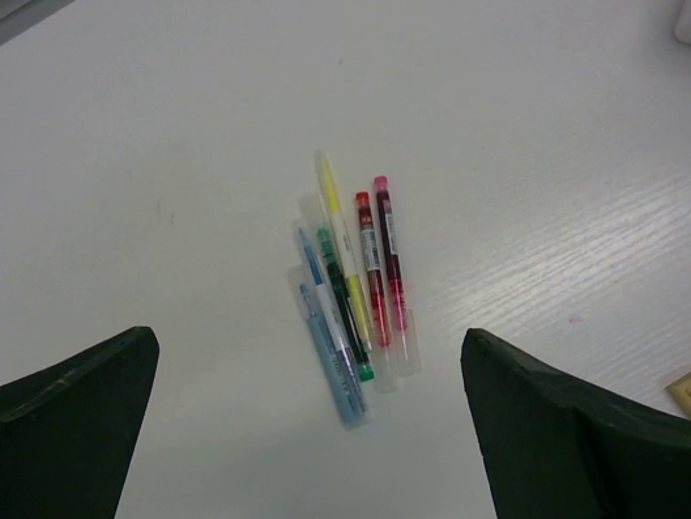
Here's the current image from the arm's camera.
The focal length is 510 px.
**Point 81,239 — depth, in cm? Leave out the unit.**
40

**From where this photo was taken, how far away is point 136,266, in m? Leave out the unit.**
0.39

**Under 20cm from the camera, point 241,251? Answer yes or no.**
no

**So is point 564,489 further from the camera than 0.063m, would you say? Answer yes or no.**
yes

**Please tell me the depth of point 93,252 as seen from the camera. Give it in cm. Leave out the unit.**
40

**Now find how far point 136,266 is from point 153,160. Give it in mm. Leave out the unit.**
86

